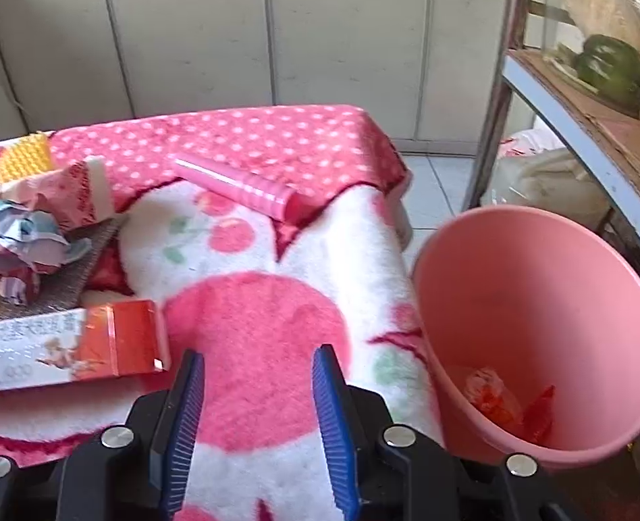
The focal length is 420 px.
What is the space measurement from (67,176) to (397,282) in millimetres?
210

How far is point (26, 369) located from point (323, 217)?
200mm

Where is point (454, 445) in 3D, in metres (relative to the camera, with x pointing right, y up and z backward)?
(0.090, -0.118, -0.241)

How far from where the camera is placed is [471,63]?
97.0 cm

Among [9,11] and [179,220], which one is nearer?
[179,220]

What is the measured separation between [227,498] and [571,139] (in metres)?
0.468

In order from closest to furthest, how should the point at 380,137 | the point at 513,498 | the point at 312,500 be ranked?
the point at 513,498 < the point at 312,500 < the point at 380,137

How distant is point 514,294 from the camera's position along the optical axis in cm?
39.1

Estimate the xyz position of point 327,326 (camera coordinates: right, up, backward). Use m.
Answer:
(0.004, -0.035, -0.217)

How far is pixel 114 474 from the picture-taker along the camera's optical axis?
0.061 meters

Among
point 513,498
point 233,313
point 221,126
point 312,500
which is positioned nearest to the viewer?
point 513,498

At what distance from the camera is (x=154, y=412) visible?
0.083 m

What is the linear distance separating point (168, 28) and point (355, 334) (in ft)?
3.193

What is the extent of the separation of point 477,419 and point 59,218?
285mm

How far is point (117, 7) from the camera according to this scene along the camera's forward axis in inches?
31.34

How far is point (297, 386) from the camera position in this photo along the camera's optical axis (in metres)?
0.192

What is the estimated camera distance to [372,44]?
935mm

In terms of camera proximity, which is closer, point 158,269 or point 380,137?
point 158,269

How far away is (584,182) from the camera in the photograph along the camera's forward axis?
52.8 cm

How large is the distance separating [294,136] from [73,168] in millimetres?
179

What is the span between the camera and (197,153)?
0.325 meters

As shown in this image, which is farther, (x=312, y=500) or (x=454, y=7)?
(x=454, y=7)

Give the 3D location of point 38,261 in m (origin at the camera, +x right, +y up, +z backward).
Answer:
(-0.151, -0.001, -0.187)
